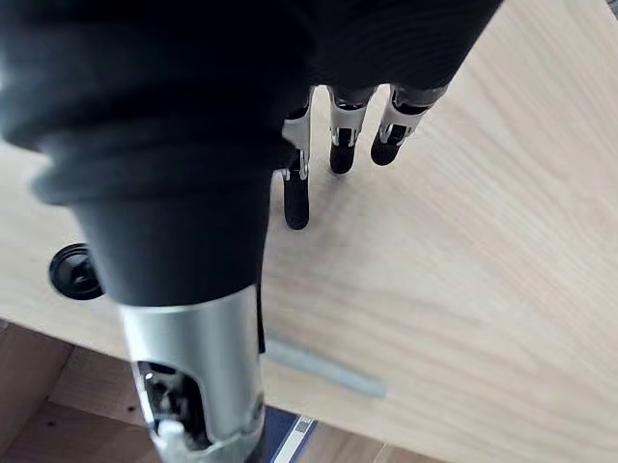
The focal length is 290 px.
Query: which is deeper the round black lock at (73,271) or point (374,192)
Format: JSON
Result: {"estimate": "point (374,192)"}
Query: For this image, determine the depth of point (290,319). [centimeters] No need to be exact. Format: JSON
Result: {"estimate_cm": 20}
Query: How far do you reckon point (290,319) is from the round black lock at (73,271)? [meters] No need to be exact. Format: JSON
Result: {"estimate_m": 0.13}
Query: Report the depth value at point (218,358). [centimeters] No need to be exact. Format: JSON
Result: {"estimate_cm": 6}
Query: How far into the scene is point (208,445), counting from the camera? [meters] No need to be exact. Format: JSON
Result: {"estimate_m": 0.07}
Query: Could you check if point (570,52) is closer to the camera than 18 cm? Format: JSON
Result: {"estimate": false}
